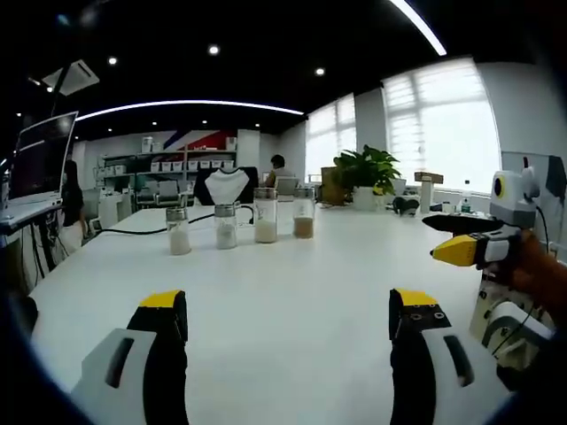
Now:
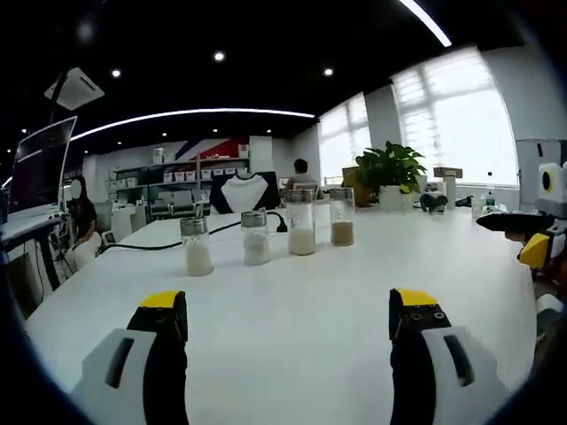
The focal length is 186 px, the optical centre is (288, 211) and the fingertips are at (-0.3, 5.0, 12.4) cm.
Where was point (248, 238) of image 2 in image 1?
[220, 226]
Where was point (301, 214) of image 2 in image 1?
[267, 209]
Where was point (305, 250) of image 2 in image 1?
[267, 239]
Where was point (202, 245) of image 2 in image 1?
[183, 231]
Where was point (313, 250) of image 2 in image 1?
[274, 239]
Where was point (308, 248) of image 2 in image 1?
[270, 238]
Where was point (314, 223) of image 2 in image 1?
[276, 217]
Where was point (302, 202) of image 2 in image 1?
[267, 198]
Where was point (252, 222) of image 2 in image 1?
[224, 213]
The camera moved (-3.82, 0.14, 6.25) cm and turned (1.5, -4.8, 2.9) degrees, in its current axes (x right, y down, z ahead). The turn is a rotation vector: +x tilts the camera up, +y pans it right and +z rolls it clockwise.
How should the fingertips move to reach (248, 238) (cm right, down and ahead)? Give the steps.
Match in image 1: (220, 226)
Lens distortion: too large to triangulate
Depth ≈ 29.2 cm
Right of the camera ≈ -6.5 cm
Down from the camera ≈ 4.4 cm
Offset = (right, down, depth) - fingertips = (-6.5, 4.4, 29.2) - (-0.3, 5.0, 12.4) = (-6.2, -0.6, 16.8) cm
Between the fingers? no
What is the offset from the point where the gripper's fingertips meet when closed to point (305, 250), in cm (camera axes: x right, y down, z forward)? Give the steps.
Match in image 1: (267, 239)
Lens distortion: small
With the camera's turn undone = (267, 239) rotated by (-1.5, 4.8, -2.9) degrees = (284, 244)
Parallax in x = 284 - 305 = -21 px
Pixels from centre = 284 - 288 = -4 px
Depth = (focal length × move right - pixels from centre × move ahead) / parallax = (186 × (-3.82) - (-4) × 6.25) / (-21) = (-710.52 - (-25)) / (-21) = -685.52 / (-21) = 32.6 cm
Right of the camera ≈ 2.9 cm
Down from the camera ≈ 7.0 cm
Offset = (right, down, depth) - fingertips = (2.9, 7.0, 32.6) - (-0.3, 5.0, 12.4) = (3.2, 2.0, 20.2) cm
Between the fingers? no
